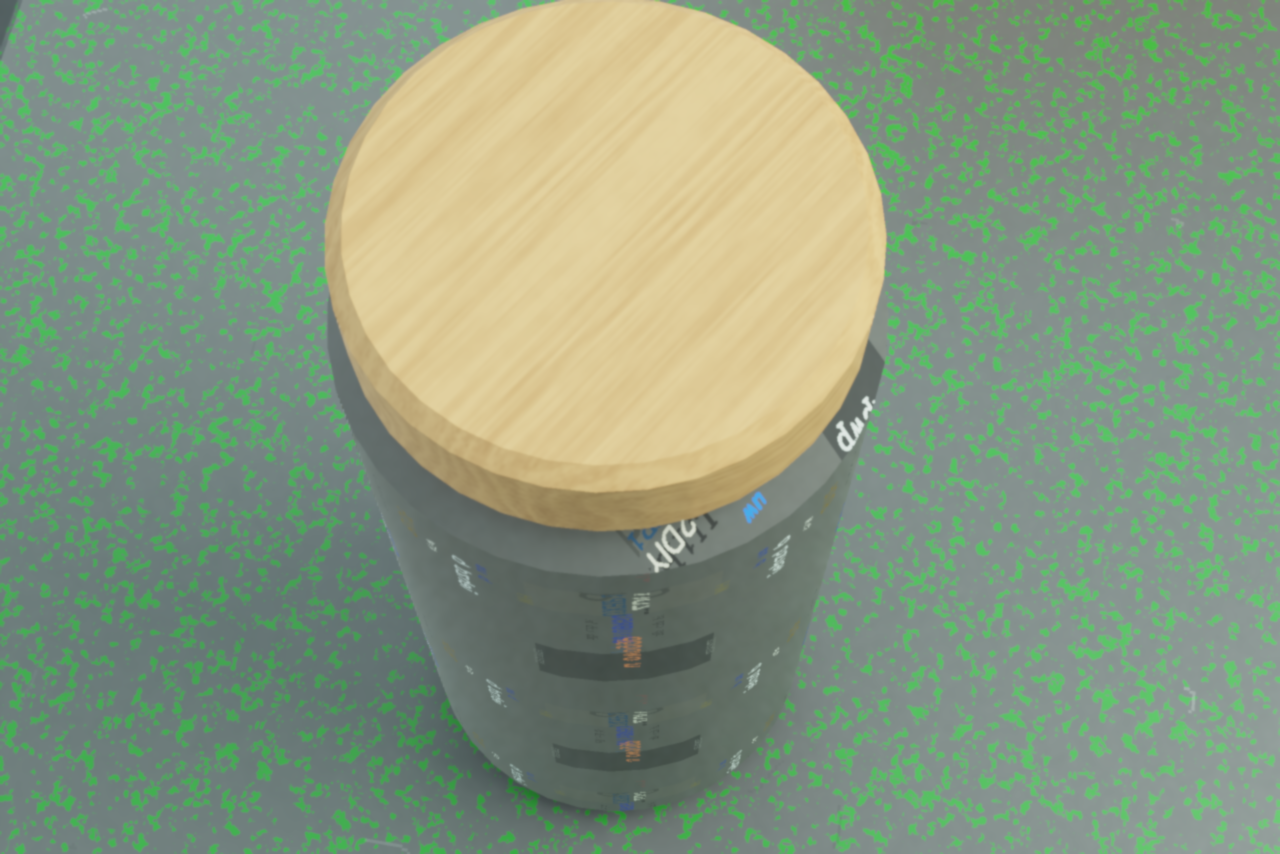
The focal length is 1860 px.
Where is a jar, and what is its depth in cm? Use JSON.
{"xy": [609, 379], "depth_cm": 18.1}
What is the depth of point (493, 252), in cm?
18.7
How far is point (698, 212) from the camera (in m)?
0.189
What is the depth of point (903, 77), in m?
0.370
